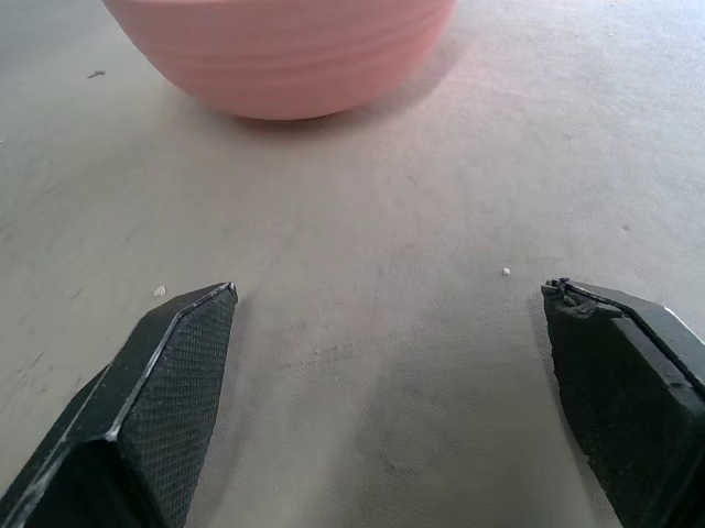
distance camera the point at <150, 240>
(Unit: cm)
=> 12.9 cm
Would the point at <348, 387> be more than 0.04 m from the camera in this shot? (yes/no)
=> yes
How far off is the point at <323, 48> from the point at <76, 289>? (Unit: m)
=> 0.099 m
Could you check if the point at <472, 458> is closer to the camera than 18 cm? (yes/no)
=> yes
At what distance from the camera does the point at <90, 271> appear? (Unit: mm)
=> 123 mm
